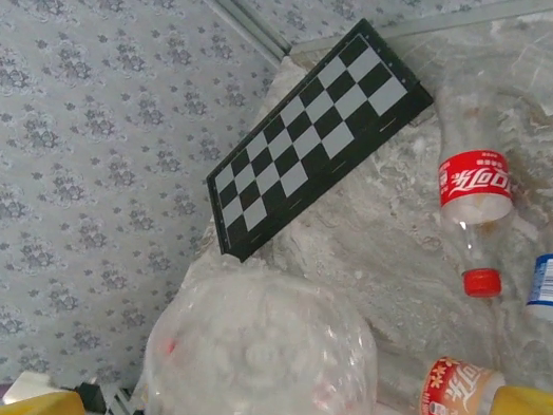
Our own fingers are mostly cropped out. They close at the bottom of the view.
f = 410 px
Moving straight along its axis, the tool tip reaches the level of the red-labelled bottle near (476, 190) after 28.2 centimeters.
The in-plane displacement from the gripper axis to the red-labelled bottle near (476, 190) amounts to 17.0 centimeters right and 3.2 centimeters down.
